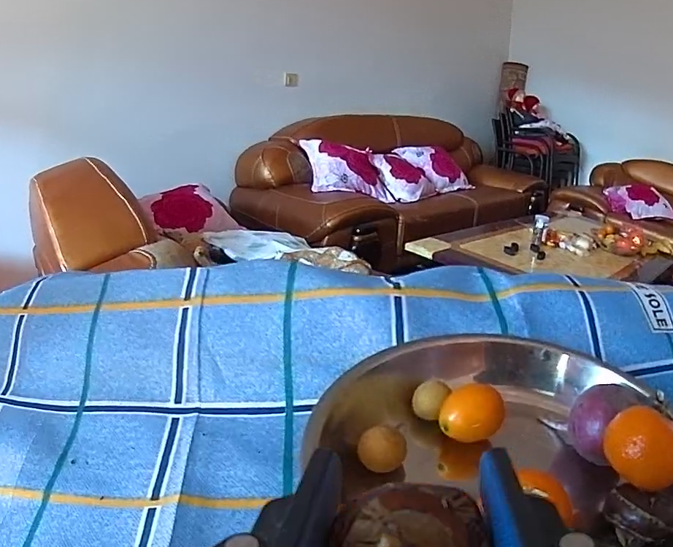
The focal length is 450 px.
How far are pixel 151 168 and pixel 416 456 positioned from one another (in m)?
2.46

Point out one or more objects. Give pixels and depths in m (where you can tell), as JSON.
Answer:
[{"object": "smaller orange", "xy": [471, 412], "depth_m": 0.242}, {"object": "pale yellow fruit", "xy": [431, 399], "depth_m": 0.267}, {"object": "round steel dish", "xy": [517, 361], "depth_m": 0.296}, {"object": "purple round fruit", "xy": [597, 423]}]

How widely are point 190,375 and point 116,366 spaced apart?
0.204 feet

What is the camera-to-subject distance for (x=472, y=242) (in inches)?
66.12

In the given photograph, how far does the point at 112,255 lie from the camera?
1.08 m

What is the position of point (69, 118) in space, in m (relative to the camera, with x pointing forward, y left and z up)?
(1.929, 1.400, 0.849)

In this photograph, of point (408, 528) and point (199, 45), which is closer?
point (408, 528)

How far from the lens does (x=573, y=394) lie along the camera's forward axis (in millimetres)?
275

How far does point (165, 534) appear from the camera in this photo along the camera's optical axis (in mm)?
189

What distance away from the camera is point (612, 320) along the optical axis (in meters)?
0.31

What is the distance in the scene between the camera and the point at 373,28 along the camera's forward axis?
2.96 metres

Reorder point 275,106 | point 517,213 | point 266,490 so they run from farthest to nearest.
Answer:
point 517,213 > point 275,106 > point 266,490

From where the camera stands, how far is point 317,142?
2.53 meters

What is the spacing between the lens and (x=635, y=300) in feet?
1.06

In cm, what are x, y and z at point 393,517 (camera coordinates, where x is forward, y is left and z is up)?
(8.7, -1.1, -5.3)

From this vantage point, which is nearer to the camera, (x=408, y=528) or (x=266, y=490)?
(x=408, y=528)

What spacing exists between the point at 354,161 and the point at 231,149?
766 mm

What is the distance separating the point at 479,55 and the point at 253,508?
4.36 meters
